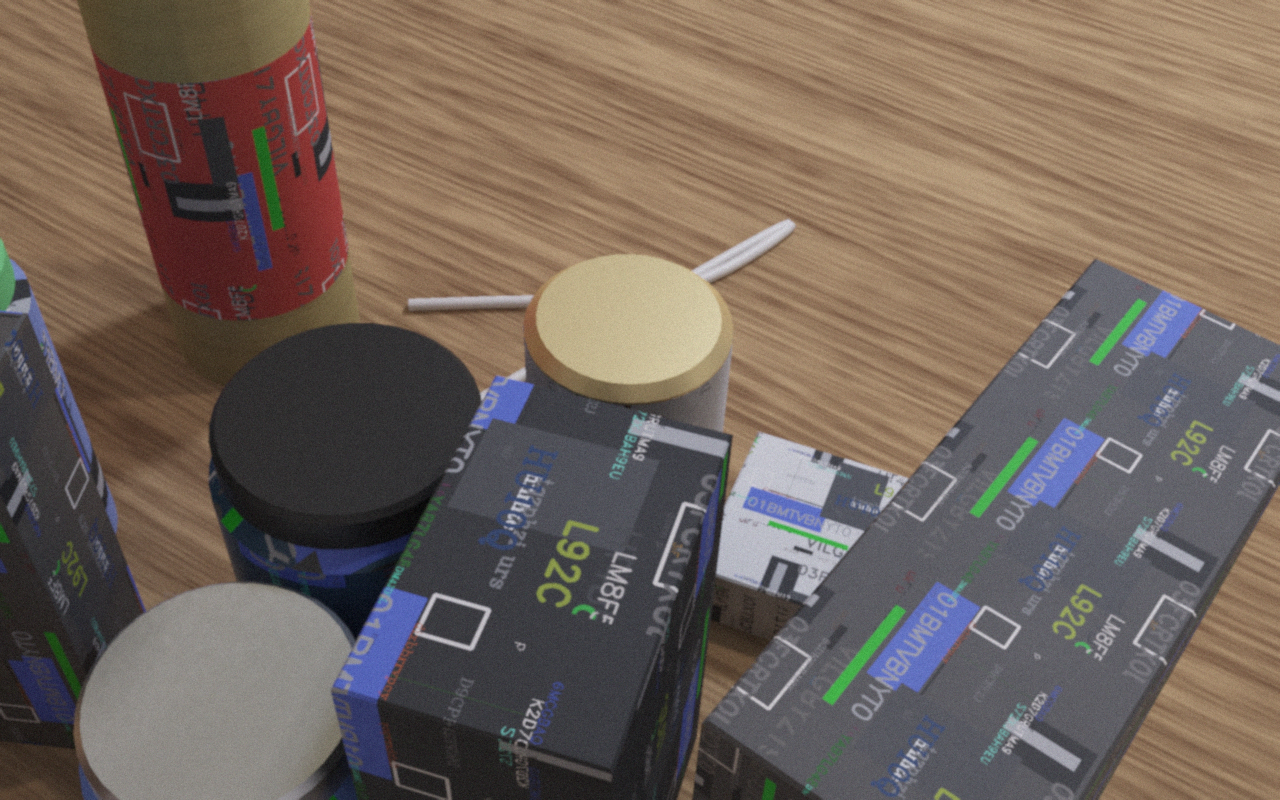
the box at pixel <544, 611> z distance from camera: 328 mm
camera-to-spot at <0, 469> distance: 368 mm
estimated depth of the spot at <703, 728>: 242 mm
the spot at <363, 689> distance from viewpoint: 313 mm
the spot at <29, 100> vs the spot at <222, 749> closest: the spot at <222, 749>
